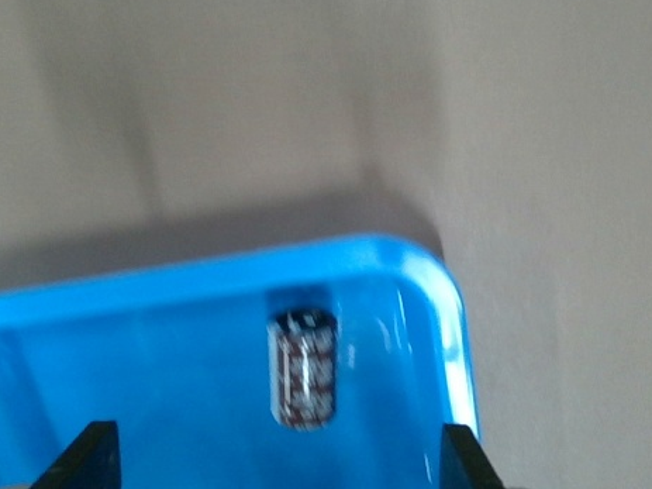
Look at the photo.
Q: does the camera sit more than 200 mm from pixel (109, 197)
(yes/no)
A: Yes.
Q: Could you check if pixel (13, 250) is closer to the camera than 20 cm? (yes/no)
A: No.
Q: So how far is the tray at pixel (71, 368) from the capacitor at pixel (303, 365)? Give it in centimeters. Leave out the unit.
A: 12.7
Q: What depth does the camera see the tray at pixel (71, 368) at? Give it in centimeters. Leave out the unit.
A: 27.1
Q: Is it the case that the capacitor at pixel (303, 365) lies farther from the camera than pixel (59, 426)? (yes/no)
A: No.
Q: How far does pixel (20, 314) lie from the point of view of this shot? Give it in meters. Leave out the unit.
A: 0.224
